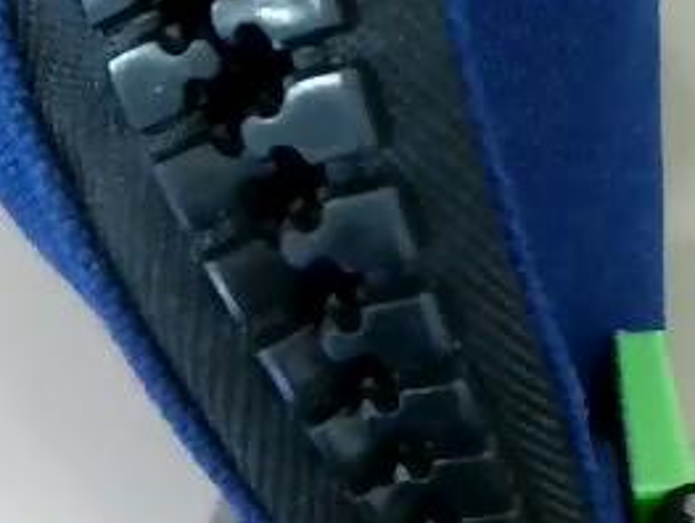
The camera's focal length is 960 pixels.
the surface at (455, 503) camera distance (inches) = 3.2
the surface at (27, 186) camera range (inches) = 3.2
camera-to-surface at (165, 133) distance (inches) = 3.0
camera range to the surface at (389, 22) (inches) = 2.9
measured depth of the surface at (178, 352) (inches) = 3.2
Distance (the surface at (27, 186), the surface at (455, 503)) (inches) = 1.8
